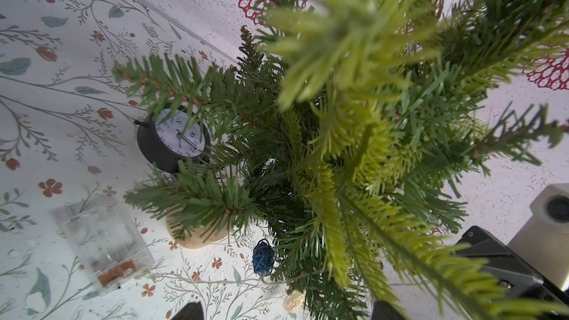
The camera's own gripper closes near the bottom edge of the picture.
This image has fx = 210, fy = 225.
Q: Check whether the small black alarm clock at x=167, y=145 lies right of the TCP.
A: no
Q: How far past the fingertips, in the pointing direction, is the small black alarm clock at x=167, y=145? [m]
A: 0.210
